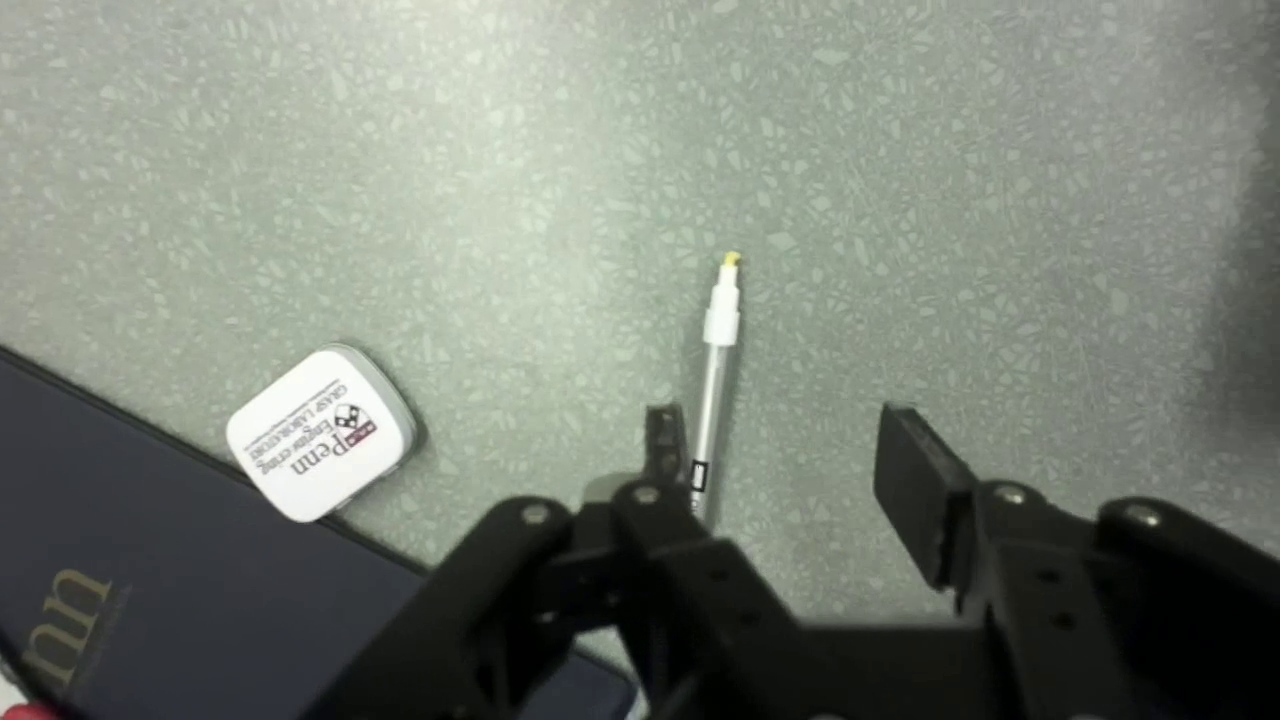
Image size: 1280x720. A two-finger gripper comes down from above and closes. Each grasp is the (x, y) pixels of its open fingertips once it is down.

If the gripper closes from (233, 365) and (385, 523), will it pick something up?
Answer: Yes

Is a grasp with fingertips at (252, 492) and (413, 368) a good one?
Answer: Yes

